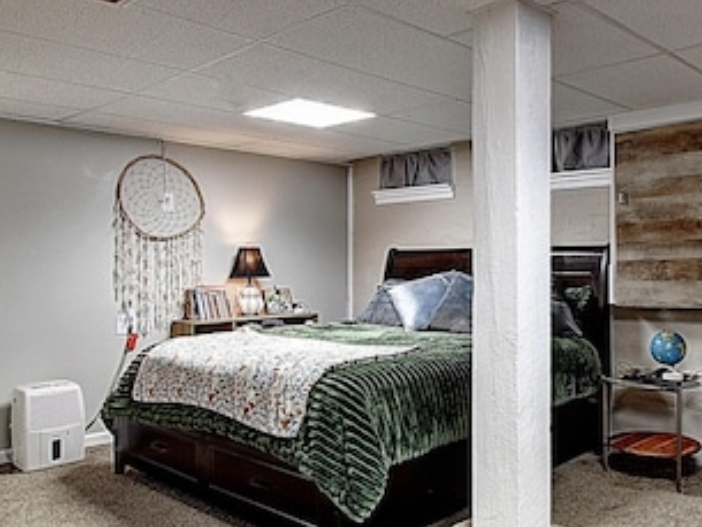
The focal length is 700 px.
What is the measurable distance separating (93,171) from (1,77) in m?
1.43

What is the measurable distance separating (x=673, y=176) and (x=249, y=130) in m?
2.86

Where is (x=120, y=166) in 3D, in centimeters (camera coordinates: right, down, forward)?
(-158, -69, 542)

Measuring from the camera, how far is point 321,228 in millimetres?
6511

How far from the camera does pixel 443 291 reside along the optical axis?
488 cm

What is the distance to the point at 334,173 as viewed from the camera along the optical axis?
6.63m

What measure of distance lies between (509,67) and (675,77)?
4.65 ft

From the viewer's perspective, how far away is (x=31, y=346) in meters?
5.07

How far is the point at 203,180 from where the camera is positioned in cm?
579

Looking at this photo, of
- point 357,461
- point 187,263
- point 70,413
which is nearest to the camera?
point 357,461

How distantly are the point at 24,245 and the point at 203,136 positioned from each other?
1.36m

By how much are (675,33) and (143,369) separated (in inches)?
129

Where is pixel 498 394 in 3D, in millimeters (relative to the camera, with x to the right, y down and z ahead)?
(538, 474, 2454)

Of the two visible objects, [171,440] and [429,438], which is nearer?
[429,438]

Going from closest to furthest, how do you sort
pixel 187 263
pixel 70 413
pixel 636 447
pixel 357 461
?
pixel 357 461 < pixel 636 447 < pixel 70 413 < pixel 187 263

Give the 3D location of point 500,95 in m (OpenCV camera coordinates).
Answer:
(0.55, -0.61, 2.47)

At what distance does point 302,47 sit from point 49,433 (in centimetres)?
304

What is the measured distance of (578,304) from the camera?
4.42 m

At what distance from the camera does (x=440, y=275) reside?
511 cm

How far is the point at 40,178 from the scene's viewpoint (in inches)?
201

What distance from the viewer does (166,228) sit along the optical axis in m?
5.61

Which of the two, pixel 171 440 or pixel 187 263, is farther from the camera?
pixel 187 263

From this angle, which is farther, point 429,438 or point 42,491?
point 42,491
